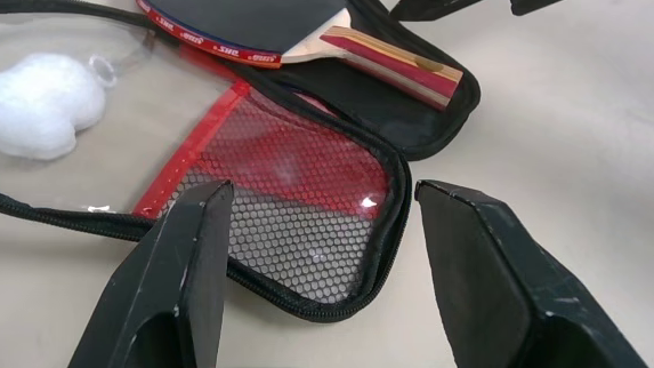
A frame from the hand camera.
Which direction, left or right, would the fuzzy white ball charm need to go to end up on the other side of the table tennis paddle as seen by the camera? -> right
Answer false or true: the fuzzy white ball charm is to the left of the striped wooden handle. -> true
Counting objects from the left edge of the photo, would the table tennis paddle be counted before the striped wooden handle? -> yes
